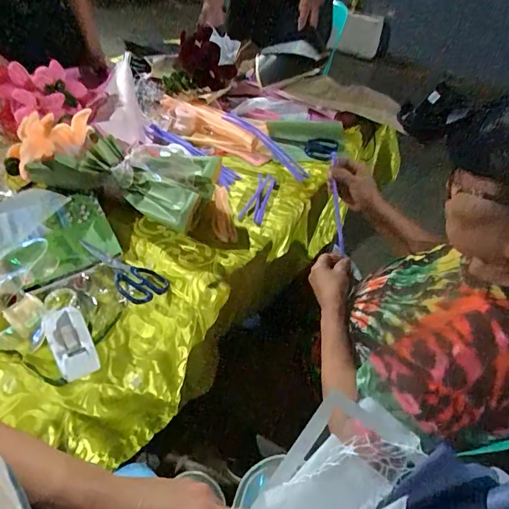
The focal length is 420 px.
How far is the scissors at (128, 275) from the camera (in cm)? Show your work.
Edge pixels: (80, 243), (169, 283)
Real size across the line of sight ≈ 16.3 cm
Size in the image = √((169 − 80)² + (283 − 243)²) = 98 px
Distance = focal length × real size / size in the image = 420 × 16.3 / 98 = 69.9 cm
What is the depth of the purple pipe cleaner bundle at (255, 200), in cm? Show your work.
Edge pixels: (269, 175), (253, 221)
Real size across the line of sight ≈ 10.5 cm
Size in the image = √((269 − 253)² + (221 − 175)²) = 49 px
Distance = focal length × real size / size in the image = 420 × 10.5 / 49 = 90.0 cm
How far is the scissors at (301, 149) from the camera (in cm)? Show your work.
Edge pixels: (276, 142), (339, 144)
Real size across the line of sight ≈ 15.7 cm
Size in the image = √((339 − 276)² + (144 − 142)²) = 63 px
Distance = focal length × real size / size in the image = 420 × 15.7 / 63 = 104.7 cm
